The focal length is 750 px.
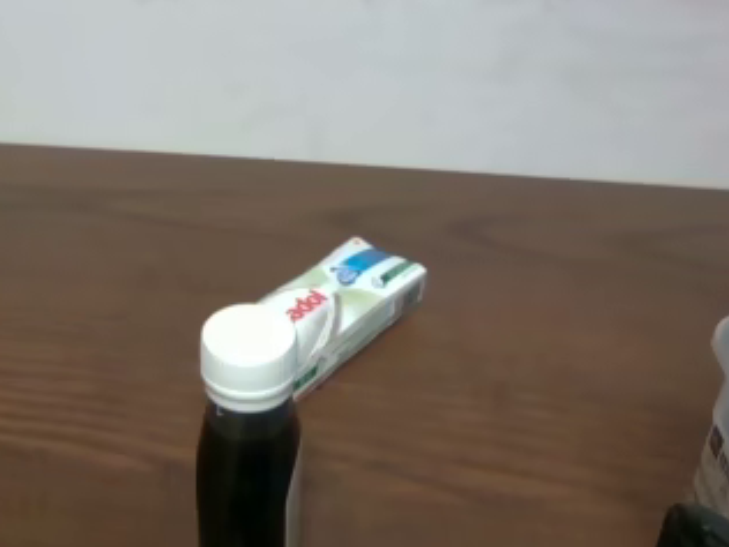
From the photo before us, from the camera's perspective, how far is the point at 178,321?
41.5 centimetres

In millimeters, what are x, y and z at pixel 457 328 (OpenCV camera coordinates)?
(51, 31, 433)

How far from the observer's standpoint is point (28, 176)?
1.855ft

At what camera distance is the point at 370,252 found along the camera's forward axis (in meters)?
0.445

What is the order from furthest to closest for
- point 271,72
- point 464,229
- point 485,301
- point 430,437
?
1. point 271,72
2. point 464,229
3. point 485,301
4. point 430,437

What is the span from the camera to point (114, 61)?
58.1cm

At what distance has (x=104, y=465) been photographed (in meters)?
0.320

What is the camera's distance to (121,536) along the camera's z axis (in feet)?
0.949

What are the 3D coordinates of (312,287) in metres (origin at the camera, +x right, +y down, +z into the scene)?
(-0.028, 0.007, 0.394)

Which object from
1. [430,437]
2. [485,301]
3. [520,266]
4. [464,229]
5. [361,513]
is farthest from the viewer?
[464,229]

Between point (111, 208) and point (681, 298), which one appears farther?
point (111, 208)

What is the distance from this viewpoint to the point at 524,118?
59.9 cm

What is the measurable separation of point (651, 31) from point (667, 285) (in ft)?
0.639

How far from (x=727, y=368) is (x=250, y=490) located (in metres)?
0.163

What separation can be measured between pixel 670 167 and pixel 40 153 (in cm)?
50.8

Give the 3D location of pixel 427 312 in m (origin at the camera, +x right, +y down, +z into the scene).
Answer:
(0.036, 0.023, 0.445)

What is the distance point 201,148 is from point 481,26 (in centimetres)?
24.0

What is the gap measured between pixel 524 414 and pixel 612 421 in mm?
42

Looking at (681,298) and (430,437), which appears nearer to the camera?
(430,437)

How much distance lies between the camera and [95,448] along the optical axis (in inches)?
12.91

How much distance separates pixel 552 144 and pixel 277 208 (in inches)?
8.89

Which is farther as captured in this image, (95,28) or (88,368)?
(95,28)

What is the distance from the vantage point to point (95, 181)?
564mm
